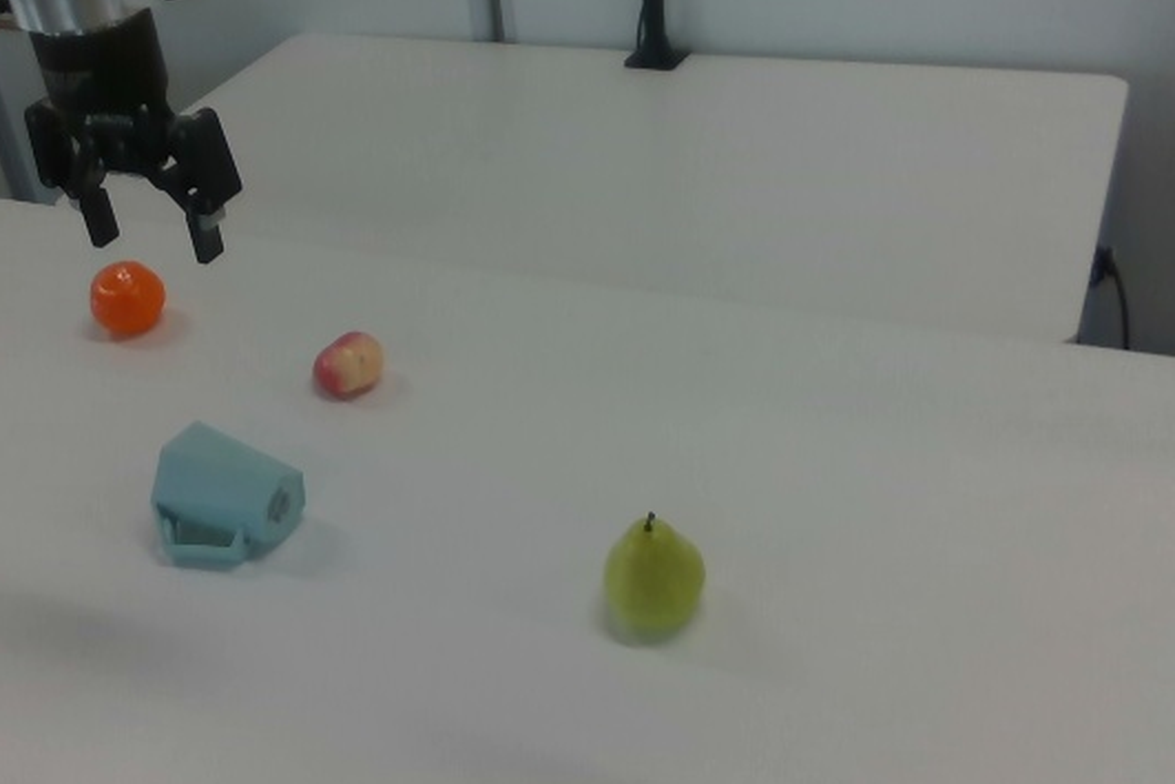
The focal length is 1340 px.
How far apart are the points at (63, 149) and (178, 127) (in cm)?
12.4
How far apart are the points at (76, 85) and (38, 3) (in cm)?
5.4
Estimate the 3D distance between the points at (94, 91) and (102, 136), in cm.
5.3
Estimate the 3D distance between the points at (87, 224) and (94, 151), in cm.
7.3
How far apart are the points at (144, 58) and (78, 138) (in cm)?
8.7
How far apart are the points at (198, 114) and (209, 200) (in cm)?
5.4
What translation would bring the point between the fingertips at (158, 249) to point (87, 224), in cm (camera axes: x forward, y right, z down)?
0.4, -5.0, -1.7
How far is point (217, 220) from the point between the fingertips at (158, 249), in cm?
6.2
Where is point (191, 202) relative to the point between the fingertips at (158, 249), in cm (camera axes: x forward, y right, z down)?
-5.8, 3.5, -2.6
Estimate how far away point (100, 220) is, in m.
0.928
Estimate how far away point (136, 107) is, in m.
0.842
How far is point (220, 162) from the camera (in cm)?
85.2
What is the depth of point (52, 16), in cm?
78.9
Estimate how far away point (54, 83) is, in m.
0.826
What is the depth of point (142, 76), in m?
0.830
